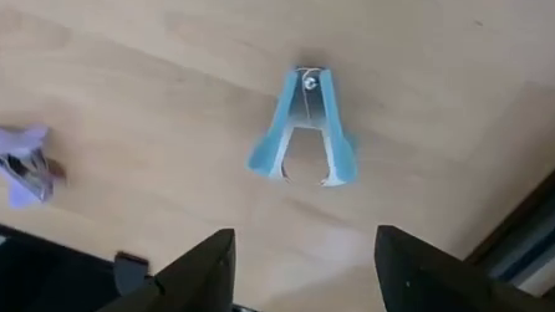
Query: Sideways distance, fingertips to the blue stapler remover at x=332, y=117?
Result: 2 centimeters to the right.
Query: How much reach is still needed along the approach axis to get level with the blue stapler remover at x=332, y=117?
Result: 8 centimeters.
